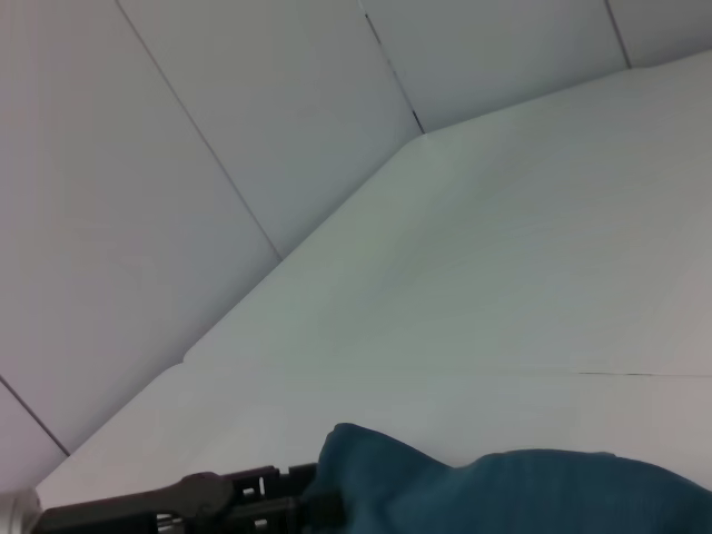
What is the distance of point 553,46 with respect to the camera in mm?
947

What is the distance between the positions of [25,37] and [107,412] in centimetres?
44.3

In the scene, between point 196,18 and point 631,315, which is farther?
point 196,18

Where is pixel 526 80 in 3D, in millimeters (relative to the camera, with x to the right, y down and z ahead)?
(244, -281, 1005)

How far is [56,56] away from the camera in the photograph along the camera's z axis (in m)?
0.79

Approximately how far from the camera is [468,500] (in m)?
0.39

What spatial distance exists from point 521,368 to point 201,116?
2.007ft

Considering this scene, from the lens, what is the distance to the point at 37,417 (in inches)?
30.48

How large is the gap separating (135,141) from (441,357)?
51.9 cm

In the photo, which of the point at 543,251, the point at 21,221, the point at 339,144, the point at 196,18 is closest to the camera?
the point at 543,251

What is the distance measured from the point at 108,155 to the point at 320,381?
0.42 metres

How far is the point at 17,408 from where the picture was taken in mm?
760

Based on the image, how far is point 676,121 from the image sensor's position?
696 mm

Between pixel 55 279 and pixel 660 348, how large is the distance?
651mm

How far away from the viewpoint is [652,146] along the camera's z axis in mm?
677

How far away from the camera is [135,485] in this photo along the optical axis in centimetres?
63.0

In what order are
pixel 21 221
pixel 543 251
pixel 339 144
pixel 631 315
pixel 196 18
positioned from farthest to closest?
pixel 339 144
pixel 196 18
pixel 21 221
pixel 543 251
pixel 631 315

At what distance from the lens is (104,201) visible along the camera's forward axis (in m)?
0.82

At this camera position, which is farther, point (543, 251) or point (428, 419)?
point (543, 251)

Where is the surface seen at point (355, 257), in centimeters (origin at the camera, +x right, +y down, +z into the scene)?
(-0.8, -1.5, 83.7)

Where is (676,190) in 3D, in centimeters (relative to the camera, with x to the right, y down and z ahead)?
(26.9, -6.8, 58.1)

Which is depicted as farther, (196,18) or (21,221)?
(196,18)

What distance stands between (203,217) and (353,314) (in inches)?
12.55
